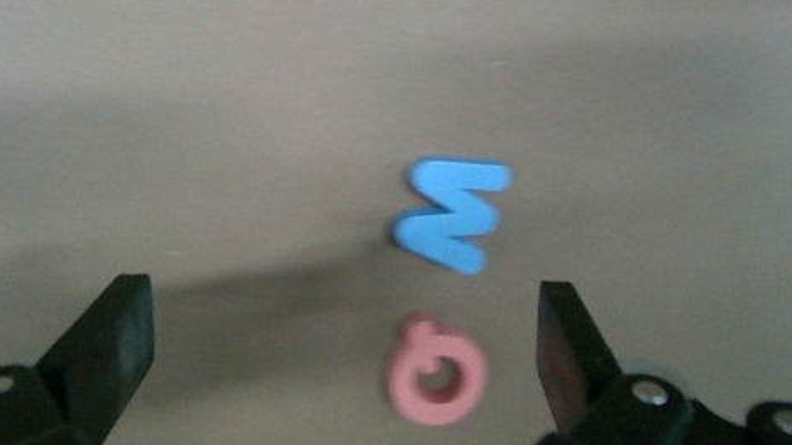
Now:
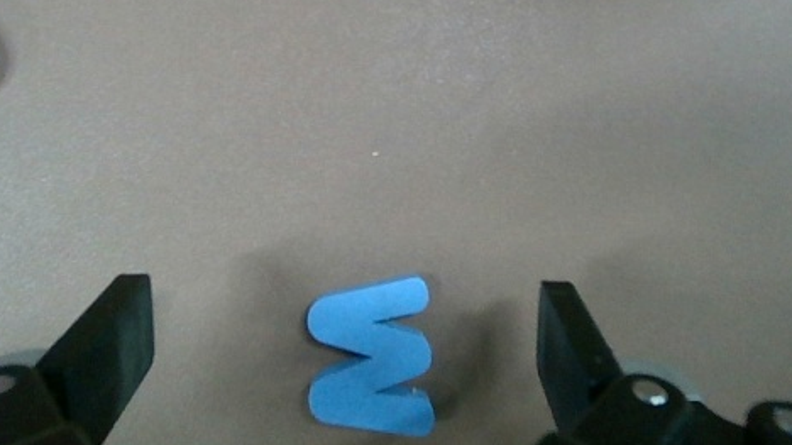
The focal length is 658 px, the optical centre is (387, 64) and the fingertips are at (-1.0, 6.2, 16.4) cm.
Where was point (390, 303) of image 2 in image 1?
[479, 178]
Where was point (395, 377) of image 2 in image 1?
[466, 230]
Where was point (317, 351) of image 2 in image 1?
[414, 195]
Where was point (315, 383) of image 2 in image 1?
[405, 219]
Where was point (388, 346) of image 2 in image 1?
[467, 208]
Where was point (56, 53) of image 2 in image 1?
out of view
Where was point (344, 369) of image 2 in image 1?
[430, 215]
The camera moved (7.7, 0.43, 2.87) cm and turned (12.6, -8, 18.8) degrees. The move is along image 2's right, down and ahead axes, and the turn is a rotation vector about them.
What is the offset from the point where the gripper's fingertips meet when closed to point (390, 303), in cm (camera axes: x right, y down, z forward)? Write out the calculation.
Match in image 1: (479, 178)
Lens distortion: small
Corrected for the turn = (479, 178) rotated by (-12.6, 8, -18.8) degrees = (643, 284)
Disparity in x = 643 - 390 = 253 px
Pixels from centre = 643 - 387 = 256 px
Depth = (focal length * move right - pixels from centre * move ahead) / disparity = (658 * 7.7 - 256 * 2.87) / 253 = (5066.6 - 734.72) / 253 = 4331.88 / 253 = 17.1 cm
Right of the camera = (x - centre x) * depth / focal length = (390 - 387) * 17.1 / 658 = 0.1 cm
Down from the camera = (y - centre y) * depth / focal length = (303 - 64) * 17.1 / 658 = 6.2 cm
From the fingertips = (right, down, depth) - fingertips = (0.1, 6.2, 17.1) - (-1.0, 6.2, 16.4) = (1.1, 0.0, 0.7) cm
If I closed now, would that point be between the fingertips? maybe
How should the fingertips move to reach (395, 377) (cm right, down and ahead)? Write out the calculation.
Match in image 1: (466, 230)
Lens distortion: small
Corrected for the turn = (466, 230) rotated by (-12.6, 8, -18.8) degrees = (652, 346)
Disparity in x = 652 - 395 = 257 px
Pixels from centre = 652 - 387 = 265 px
Depth = (focal length * move right - pixels from centre * move ahead) / disparity = (658 * 7.7 - 265 * 2.87) / 257 = (5066.6 - 760.55) / 257 = 4306.05 / 257 = 16.8 cm
Right of the camera = (x - centre x) * depth / focal length = (395 - 387) * 16.8 / 658 = 0.2 cm
Down from the camera = (y - centre y) * depth / focal length = (377 - 64) * 16.8 / 658 = 8.0 cm
From the fingertips = (right, down, depth) - fingertips = (0.2, 8.0, 16.8) - (-1.0, 6.2, 16.4) = (1.2, 1.8, 0.4) cm
If I closed now, would that point be between the fingertips? no
